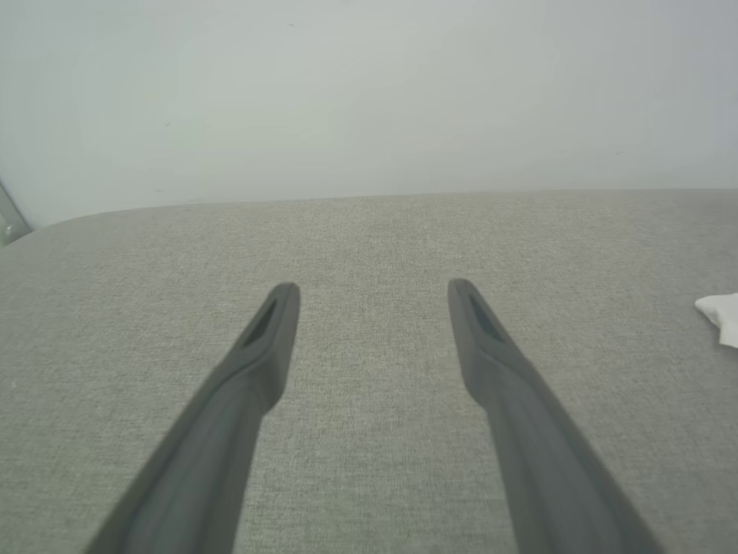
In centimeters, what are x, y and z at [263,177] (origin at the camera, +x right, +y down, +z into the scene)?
(-17.6, -16.4, 62.2)

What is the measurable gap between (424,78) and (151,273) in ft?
1.405

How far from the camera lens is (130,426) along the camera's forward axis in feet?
0.643

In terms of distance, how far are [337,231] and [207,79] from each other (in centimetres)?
37.0

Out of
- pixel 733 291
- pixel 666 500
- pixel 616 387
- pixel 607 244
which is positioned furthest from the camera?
pixel 607 244

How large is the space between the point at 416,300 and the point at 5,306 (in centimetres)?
31.4

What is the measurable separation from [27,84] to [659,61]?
920 millimetres

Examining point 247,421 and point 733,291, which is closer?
point 247,421

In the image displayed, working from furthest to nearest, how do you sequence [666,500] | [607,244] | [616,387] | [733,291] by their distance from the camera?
[607,244] > [733,291] > [616,387] > [666,500]

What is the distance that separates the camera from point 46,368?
233 mm

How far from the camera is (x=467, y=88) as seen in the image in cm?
52.0

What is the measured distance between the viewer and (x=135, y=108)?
22.28 inches

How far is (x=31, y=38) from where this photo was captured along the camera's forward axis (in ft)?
1.675

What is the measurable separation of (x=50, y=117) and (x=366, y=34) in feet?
1.661

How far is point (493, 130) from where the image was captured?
552 millimetres

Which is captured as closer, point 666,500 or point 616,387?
point 666,500

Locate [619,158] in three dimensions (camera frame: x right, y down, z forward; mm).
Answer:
(397, -188, 566)

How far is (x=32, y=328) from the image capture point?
26.5 centimetres

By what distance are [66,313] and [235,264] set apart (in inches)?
4.73

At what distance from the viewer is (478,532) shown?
0.487 ft

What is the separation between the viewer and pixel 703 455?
16.0cm

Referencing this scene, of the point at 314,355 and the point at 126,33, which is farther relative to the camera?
the point at 126,33

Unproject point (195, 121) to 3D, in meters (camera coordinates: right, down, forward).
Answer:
(-0.265, -0.237, 0.573)
